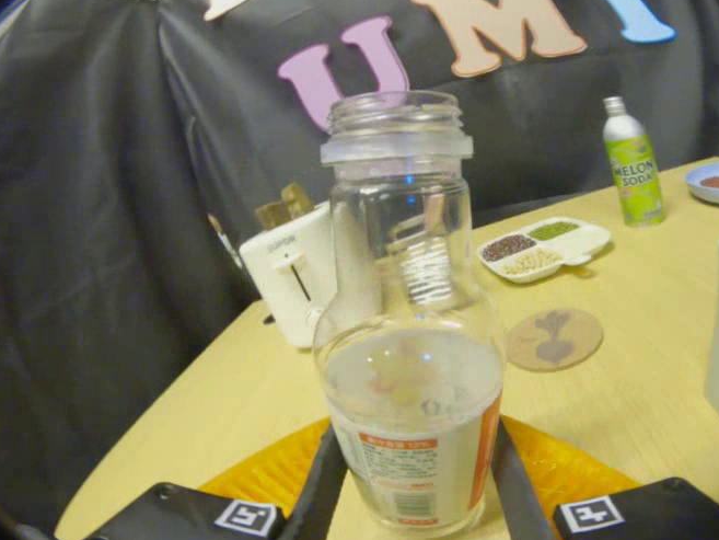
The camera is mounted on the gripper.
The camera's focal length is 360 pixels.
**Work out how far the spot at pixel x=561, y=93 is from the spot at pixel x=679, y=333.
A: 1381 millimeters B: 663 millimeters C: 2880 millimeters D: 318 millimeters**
B

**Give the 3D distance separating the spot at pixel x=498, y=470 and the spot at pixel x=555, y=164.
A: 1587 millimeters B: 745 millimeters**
B

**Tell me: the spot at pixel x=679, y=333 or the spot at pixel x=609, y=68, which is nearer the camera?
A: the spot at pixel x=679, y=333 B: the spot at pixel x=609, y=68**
A

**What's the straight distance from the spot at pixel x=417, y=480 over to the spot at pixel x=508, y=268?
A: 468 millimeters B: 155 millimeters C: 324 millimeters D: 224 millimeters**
C

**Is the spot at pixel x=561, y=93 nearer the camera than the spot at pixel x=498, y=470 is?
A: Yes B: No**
B

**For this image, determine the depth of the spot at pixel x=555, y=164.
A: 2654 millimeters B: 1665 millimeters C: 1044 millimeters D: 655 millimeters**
D

